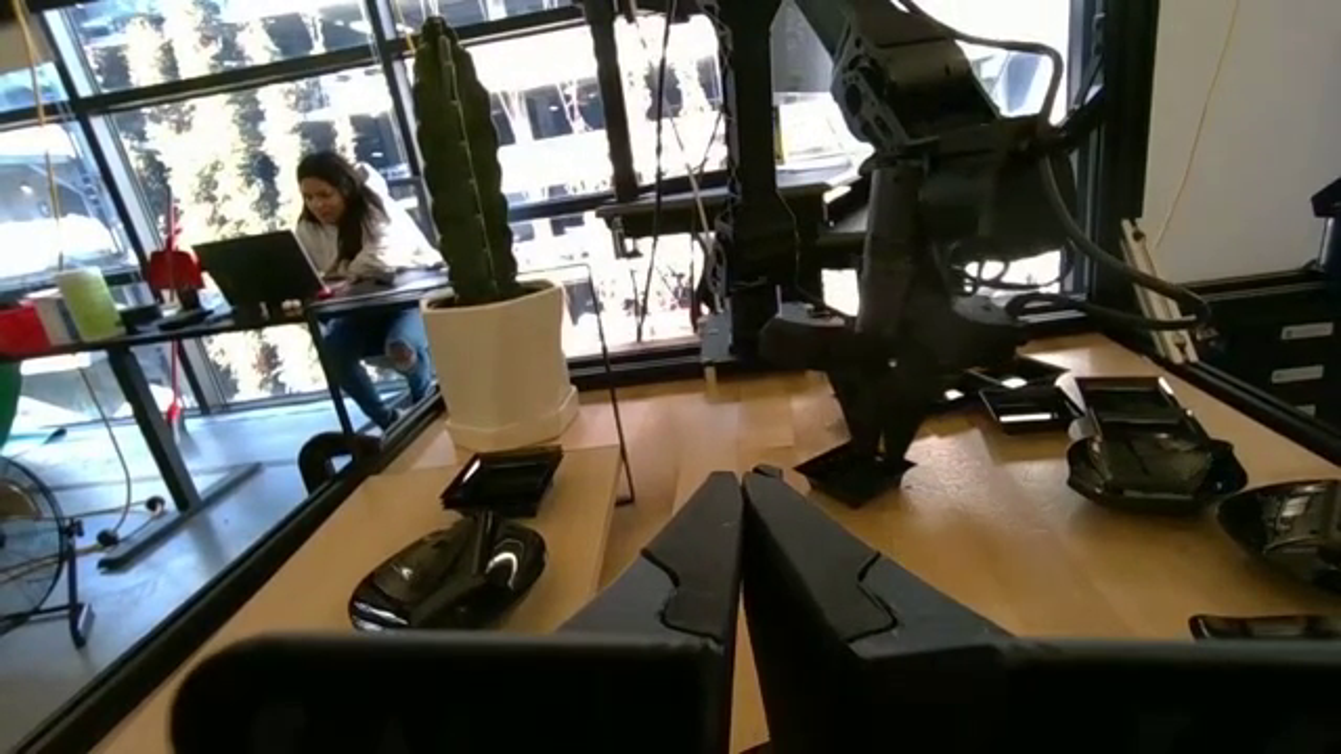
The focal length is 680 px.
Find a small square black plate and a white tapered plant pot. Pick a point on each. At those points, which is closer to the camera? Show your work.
Small square black plate: pixel (499, 484), depth ≈ 43.3 cm
White tapered plant pot: pixel (495, 342), depth ≈ 60.1 cm
Depths: 43.3 < 60.1
Closer: small square black plate
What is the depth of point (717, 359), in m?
0.742
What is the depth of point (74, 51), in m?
3.126
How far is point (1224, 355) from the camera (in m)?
0.697
